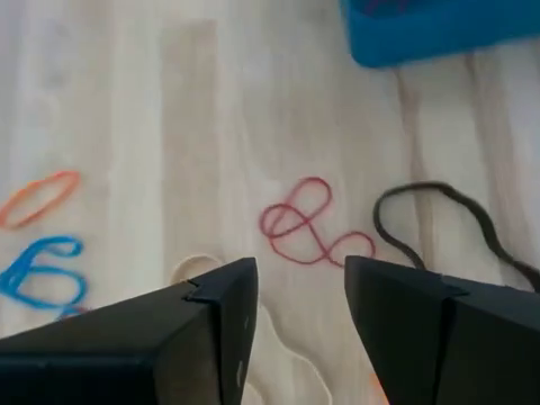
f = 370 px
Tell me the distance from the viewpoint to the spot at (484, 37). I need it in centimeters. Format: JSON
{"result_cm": 24.7}
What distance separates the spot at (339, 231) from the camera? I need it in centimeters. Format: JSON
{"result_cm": 25.8}
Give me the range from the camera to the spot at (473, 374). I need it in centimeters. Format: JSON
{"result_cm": 5.8}
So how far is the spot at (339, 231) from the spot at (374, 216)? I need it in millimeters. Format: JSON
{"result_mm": 26}
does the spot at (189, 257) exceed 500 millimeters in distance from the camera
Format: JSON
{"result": false}
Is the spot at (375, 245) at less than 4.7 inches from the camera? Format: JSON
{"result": false}
